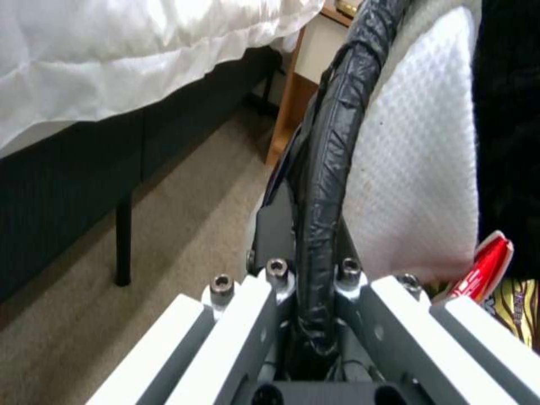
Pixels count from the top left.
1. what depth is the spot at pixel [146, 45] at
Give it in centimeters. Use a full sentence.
From the viewpoint of this photo, the spot at pixel [146, 45] is 24.6 cm away.
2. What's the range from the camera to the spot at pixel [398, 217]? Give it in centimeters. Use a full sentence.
The spot at pixel [398, 217] appears at a camera distance of 13.0 cm.
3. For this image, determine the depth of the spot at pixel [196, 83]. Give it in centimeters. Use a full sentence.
The spot at pixel [196, 83] sits 50.5 cm from the camera.
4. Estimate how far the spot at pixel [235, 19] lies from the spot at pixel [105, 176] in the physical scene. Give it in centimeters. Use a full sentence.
The direct distance between the spot at pixel [105, 176] and the spot at pixel [235, 19] works out to 24.2 cm.
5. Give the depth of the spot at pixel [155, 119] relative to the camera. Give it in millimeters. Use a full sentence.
The depth of the spot at pixel [155, 119] is 412 mm.
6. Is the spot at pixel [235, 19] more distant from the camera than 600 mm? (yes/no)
No
